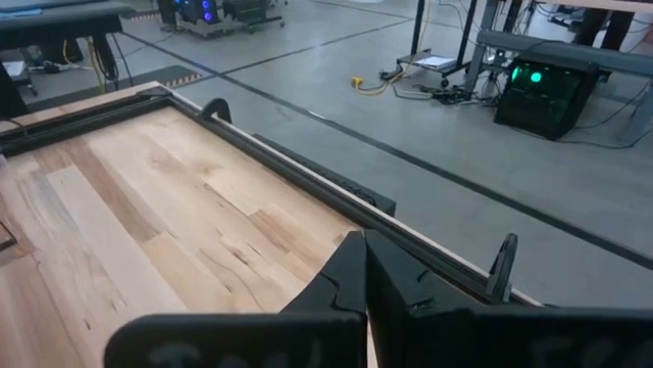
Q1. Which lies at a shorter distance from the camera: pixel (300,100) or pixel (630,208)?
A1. Pixel (630,208).

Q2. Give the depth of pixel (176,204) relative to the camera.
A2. Around 1.6 ft.

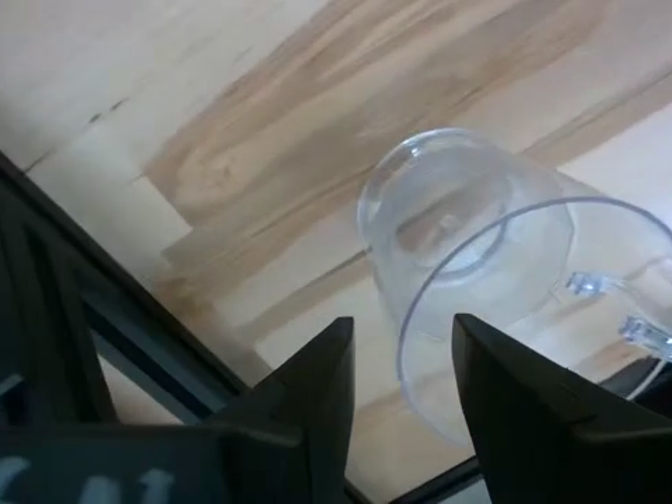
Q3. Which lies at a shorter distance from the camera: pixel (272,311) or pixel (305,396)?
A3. Pixel (305,396).

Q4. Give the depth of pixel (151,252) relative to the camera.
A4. Around 0.6 ft.

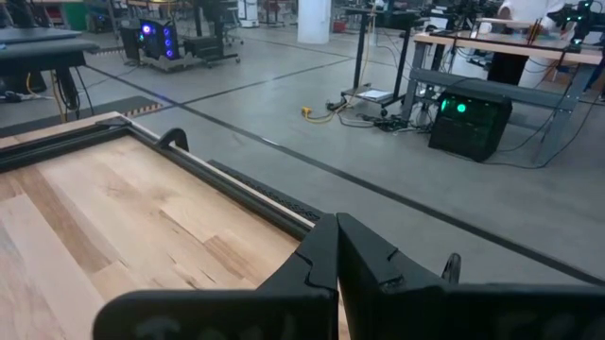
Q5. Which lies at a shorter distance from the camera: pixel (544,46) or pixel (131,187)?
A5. Pixel (131,187).

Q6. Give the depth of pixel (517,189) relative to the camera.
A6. Around 7.0 ft.

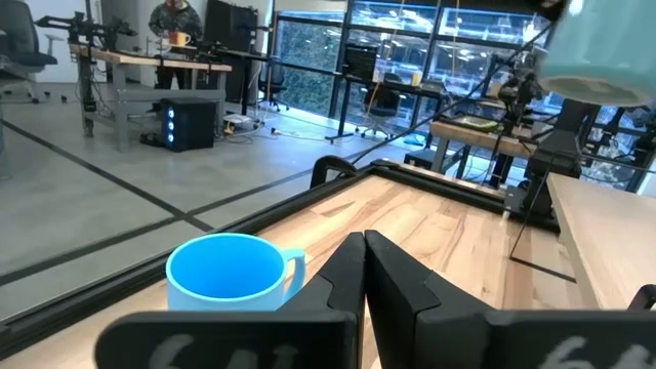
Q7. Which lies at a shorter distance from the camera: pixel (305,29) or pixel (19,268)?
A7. Pixel (19,268).

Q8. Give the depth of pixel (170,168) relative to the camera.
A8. Around 9.5 ft.

